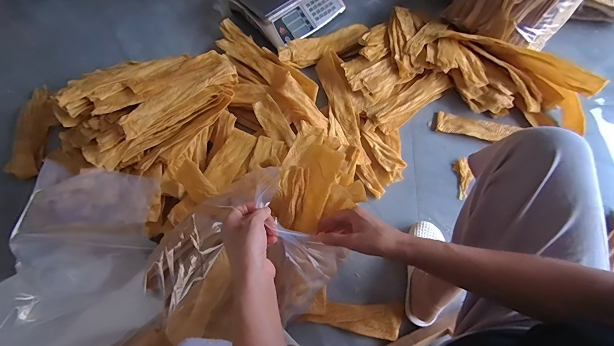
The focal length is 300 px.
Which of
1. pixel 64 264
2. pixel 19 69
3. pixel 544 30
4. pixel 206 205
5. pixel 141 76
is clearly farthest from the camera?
pixel 19 69

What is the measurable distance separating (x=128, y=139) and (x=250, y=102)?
350 mm

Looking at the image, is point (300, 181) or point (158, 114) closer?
point (300, 181)

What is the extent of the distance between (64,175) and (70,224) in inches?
4.58

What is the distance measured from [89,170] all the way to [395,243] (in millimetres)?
713

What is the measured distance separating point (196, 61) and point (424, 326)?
0.903 metres

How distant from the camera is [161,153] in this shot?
757 millimetres

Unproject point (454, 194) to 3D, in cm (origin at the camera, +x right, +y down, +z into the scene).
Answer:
(40.1, 5.8, 81.6)

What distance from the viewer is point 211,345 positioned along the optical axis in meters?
0.405

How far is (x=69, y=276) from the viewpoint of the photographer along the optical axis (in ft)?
2.240

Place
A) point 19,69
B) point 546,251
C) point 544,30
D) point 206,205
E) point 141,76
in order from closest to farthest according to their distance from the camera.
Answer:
1. point 546,251
2. point 206,205
3. point 141,76
4. point 544,30
5. point 19,69

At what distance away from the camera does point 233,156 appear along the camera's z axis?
799mm

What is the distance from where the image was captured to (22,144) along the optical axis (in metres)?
0.884

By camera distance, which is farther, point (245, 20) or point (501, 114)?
point (245, 20)

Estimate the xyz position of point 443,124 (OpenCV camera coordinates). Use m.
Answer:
(0.410, -0.145, 0.897)

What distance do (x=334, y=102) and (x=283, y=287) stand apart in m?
0.599

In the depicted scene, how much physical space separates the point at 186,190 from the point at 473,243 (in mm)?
614

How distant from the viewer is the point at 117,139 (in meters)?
0.730

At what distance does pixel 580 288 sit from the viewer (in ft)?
1.012

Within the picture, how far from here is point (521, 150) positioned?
1.436 ft

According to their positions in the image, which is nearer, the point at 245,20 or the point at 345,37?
the point at 345,37

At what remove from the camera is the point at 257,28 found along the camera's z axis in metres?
1.063

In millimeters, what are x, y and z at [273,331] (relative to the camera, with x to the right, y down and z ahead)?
(-34, 164, 310)
